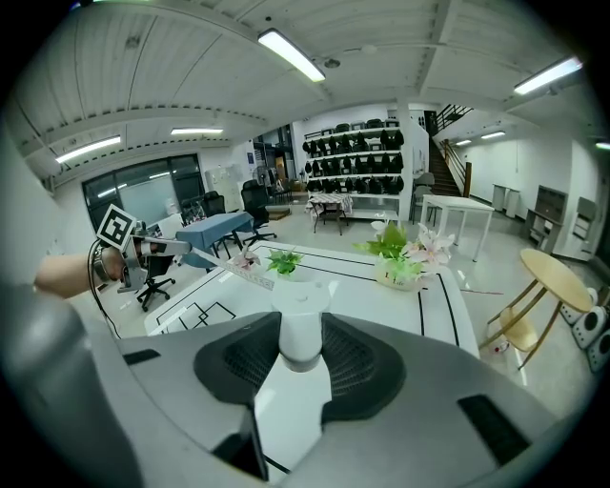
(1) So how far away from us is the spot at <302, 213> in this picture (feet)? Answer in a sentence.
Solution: The spot at <302, 213> sits 14.1 ft from the camera.
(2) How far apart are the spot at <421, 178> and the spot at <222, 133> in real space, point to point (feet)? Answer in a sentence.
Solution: The vector from the spot at <421, 178> to the spot at <222, 133> has a length of 18.0 ft.
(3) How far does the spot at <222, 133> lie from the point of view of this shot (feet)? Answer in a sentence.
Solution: The camera sees the spot at <222, 133> at a depth of 11.1 ft.
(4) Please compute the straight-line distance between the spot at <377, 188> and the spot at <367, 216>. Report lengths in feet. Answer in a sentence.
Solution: Between the spot at <377, 188> and the spot at <367, 216>, the distance is 2.1 ft.
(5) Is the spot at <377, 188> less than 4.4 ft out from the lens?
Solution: No.
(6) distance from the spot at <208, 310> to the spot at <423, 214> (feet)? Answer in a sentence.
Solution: The distance of the spot at <208, 310> from the spot at <423, 214> is about 8.2 ft.
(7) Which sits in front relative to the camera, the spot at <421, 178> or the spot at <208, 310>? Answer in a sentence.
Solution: Measured from the camera, the closer of the spot at <421, 178> and the spot at <208, 310> is the spot at <208, 310>.
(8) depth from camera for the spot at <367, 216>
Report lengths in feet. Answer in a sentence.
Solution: The photo places the spot at <367, 216> at a depth of 9.6 ft.
